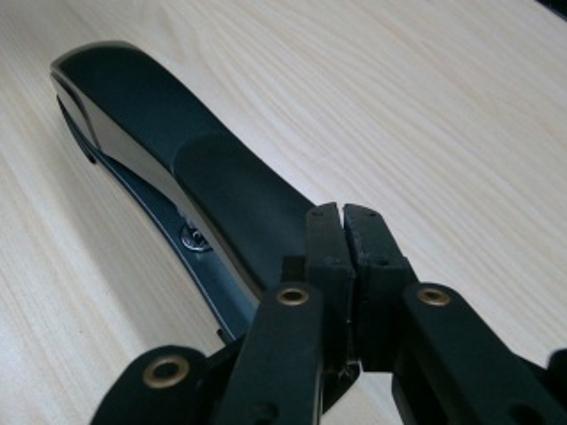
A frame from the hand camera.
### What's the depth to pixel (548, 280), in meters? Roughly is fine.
Approximately 0.23 meters

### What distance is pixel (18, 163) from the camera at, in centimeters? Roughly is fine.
Approximately 24 centimeters

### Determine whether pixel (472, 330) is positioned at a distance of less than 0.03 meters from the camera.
No

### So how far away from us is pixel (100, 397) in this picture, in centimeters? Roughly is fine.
Approximately 18 centimeters

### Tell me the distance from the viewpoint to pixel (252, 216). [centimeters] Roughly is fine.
Approximately 15 centimeters

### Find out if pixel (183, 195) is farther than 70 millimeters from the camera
Yes

